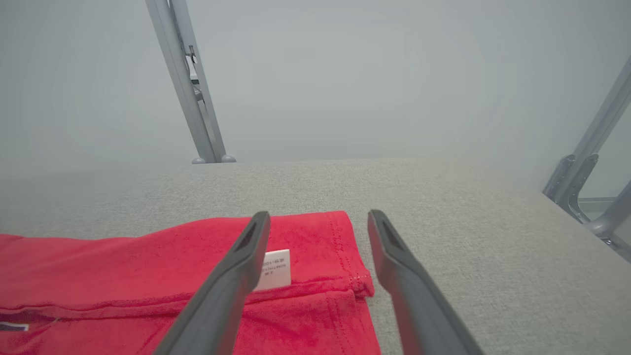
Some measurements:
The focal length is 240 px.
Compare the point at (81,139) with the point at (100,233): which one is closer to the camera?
the point at (100,233)
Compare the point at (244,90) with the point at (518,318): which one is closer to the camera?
the point at (518,318)
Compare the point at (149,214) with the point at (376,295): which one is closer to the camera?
the point at (376,295)
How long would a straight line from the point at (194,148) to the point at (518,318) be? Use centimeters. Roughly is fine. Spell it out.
sixty-nine centimetres
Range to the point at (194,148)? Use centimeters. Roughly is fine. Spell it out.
sixty-three centimetres
